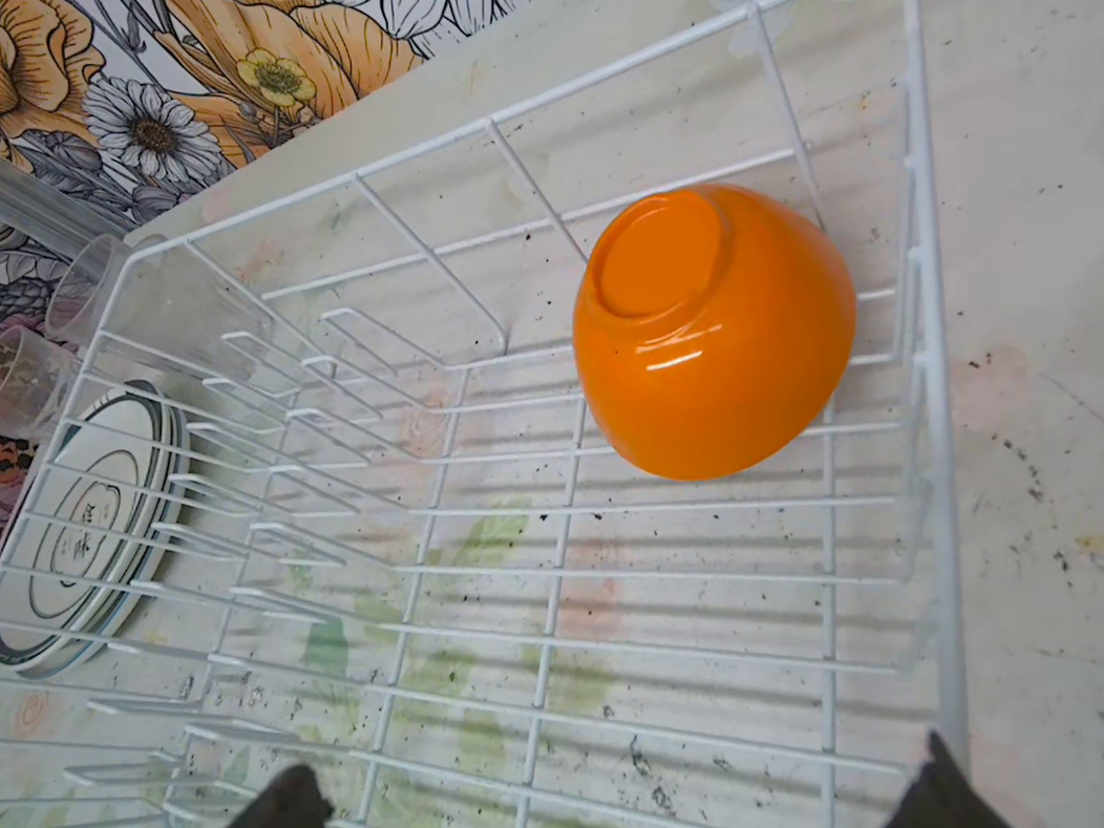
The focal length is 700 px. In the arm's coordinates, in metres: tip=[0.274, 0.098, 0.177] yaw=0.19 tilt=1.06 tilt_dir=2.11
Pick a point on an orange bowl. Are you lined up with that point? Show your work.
Orange bowl: at (719, 292)
Going straight down, the gripper lands at: (881, 803)
Gap right in the picture ≈ -0.011 m
Gap up in the picture ≈ 0.142 m
Picture right, in the arm's axes = (cos(yaw), sin(yaw)) = (cos(0.19), sin(0.19)) = (0.982, 0.189)
Picture up, in the arm's axes = (-sin(yaw), cos(yaw)) = (-0.189, 0.982)
Move = gap right × picture right + gap up × picture up = -0.011 × (0.982, 0.189) + 0.142 × (-0.189, 0.982) = (-0.038, 0.137) m
Goal = tip + move = (0.274, 0.098) + (-0.038, 0.137) = (0.236, 0.235) m
Distance to move = √((-0.038)² + 0.137²) = 0.142 m
Lined up (within 0.02 m)? 0.142 ≥ 0.02, so no
